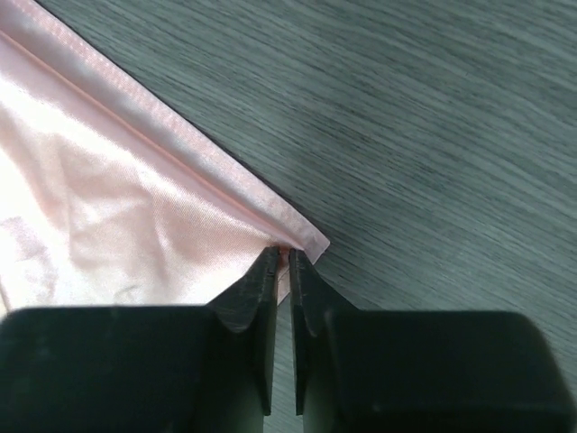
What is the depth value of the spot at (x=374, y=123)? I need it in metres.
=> Roughly 0.132 metres from the viewpoint.
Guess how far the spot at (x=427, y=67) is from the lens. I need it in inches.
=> The spot at (x=427, y=67) sits about 4.9 inches away.
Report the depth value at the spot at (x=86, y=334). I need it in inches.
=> 1.3 inches.
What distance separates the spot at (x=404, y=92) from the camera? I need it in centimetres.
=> Roughly 12.8 centimetres from the viewpoint.
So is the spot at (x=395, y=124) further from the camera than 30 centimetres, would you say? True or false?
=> false
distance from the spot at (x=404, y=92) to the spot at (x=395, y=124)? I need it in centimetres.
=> Estimated: 1.1 centimetres.
